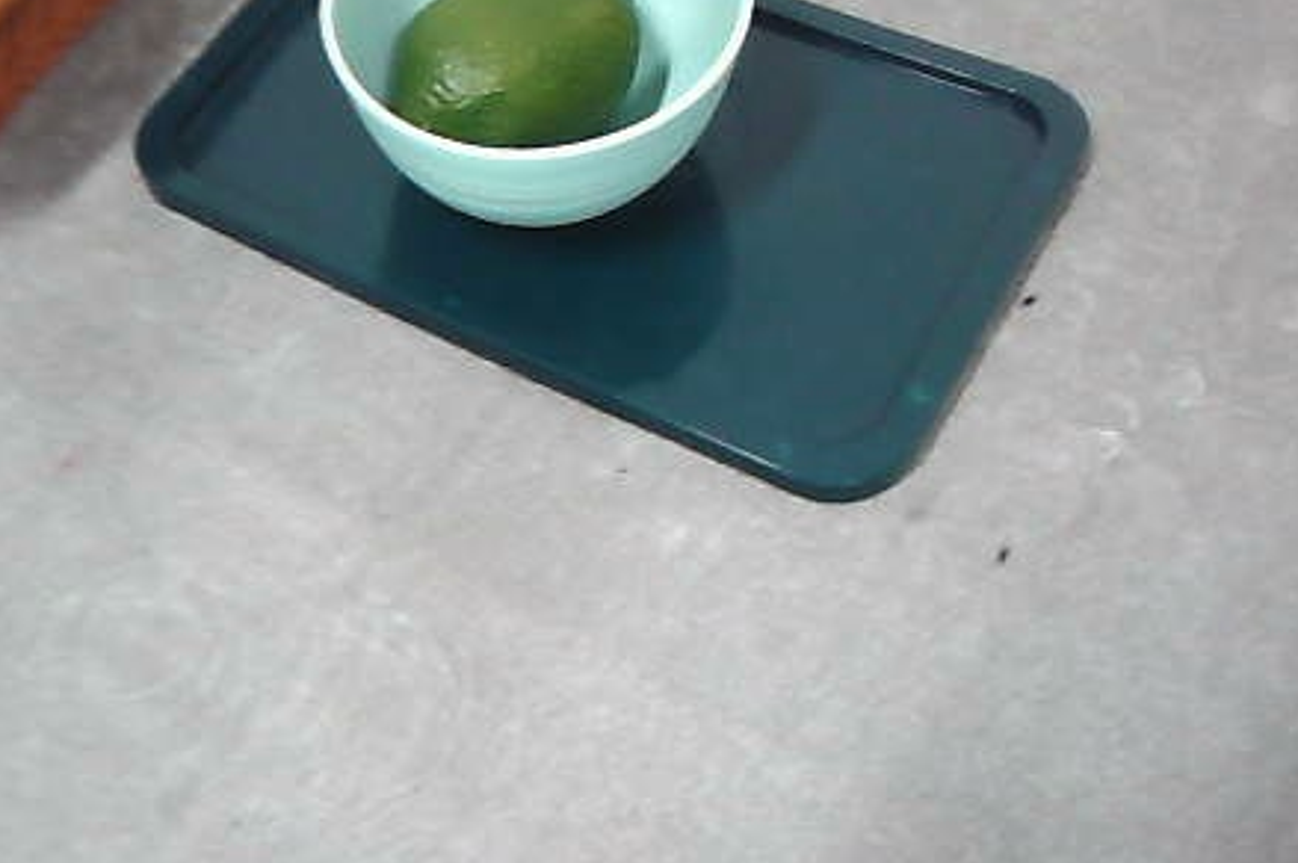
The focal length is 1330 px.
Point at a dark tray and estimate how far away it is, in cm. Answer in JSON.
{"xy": [814, 252], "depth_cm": 39.5}
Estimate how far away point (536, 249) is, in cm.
40.5
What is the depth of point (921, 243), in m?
0.392
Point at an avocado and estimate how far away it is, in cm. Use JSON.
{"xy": [518, 48], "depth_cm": 36.8}
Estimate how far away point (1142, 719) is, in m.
0.331
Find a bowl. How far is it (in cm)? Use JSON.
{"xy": [536, 178], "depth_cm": 35.4}
